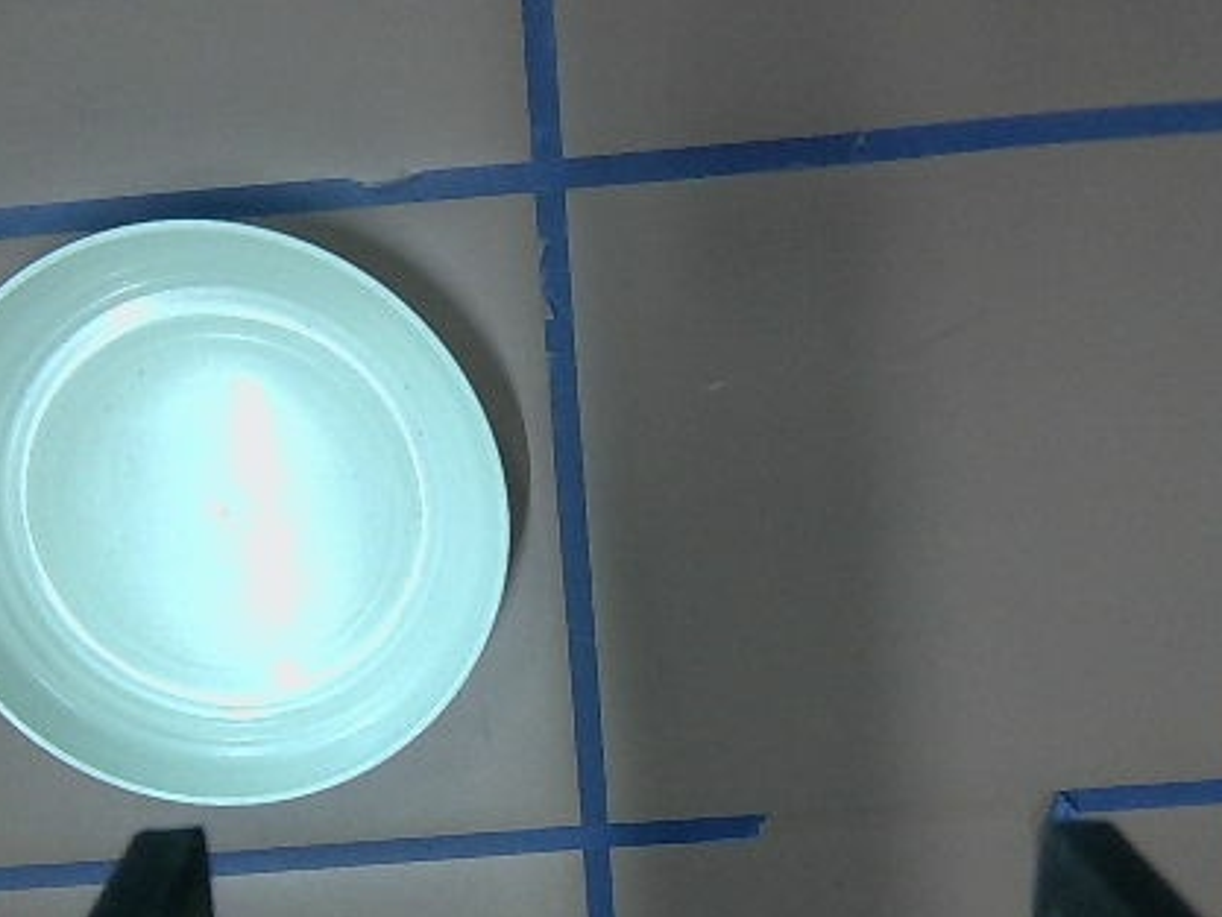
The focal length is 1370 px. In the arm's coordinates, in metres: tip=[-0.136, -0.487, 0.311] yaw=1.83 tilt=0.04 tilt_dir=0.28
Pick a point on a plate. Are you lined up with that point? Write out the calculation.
Plate: at (209, 514)
Where the gripper would land: (575, 413)
Gap right in the image ≈ -0.125 m
Gap up in the image ≈ -0.033 m
Image right, in the arm's axes = (cos(yaw), sin(yaw)) = (cos(1.83), sin(1.83)) = (-0.256, 0.967)
Image up, in the arm's axes = (-sin(yaw), cos(yaw)) = (-0.967, -0.256)
Move = gap right * image right + gap up * image up = -0.125 * (-0.256, 0.967) + (-0.033) * (-0.967, -0.256) = (0.064, -0.112) m
Target = tip + move = (-0.136, -0.487) + (0.064, -0.112) = (-0.072, -0.599) m
Length of the move = sqrt(0.064^2 + (-0.112)^2) = 0.129 m
Lined up (within 0.02 m)? 0.129 >= 0.02, so no
